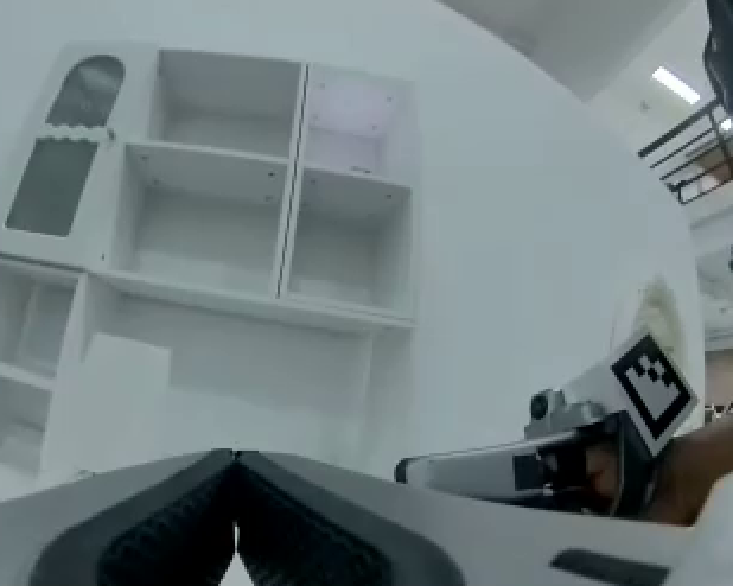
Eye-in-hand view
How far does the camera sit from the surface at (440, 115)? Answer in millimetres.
1264 millimetres

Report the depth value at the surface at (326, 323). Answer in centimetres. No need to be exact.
84 centimetres

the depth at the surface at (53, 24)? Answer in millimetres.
866 millimetres

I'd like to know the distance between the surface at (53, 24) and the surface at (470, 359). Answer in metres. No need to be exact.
2.02 metres

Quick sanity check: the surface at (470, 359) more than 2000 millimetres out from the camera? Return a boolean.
false

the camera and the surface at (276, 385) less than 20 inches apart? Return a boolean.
false

